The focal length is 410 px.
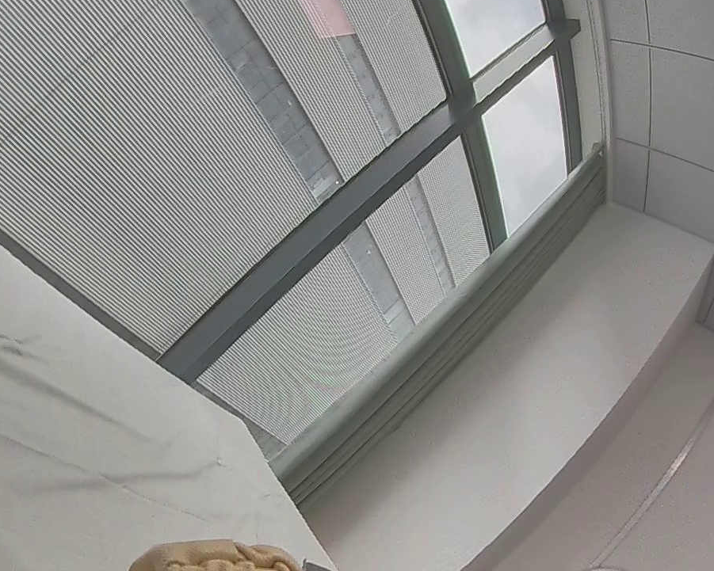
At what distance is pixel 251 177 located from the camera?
53.60 inches

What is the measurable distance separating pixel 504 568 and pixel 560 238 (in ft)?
6.435

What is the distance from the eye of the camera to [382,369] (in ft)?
6.209

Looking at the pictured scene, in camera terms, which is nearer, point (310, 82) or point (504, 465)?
point (310, 82)

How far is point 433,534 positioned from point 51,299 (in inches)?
71.52

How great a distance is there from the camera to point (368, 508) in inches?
73.43

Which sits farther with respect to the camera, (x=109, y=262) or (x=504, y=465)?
(x=504, y=465)

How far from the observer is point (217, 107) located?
46.95 inches

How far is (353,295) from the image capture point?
68.07 inches

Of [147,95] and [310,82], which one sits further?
[310,82]

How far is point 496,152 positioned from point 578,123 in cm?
85.1

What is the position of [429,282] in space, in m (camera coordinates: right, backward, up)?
(0.356, -2.033, 0.020)

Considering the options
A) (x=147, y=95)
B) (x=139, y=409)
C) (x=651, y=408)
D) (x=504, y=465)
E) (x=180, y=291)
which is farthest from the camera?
(x=651, y=408)

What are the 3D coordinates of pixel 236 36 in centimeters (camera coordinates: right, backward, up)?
(-33.5, -114.2, 77.1)

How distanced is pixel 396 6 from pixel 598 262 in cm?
181.2

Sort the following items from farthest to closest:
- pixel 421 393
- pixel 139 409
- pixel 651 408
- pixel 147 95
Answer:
pixel 651 408 → pixel 421 393 → pixel 147 95 → pixel 139 409

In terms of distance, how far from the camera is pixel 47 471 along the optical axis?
0.390 m

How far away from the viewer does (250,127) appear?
1.291 m

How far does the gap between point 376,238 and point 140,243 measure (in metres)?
0.906

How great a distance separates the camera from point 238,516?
0.782 meters

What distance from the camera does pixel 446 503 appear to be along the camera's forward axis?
1.781 metres

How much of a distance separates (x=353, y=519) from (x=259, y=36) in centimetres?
207.3

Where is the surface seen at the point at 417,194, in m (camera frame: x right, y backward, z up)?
(0.257, -1.763, 0.386)
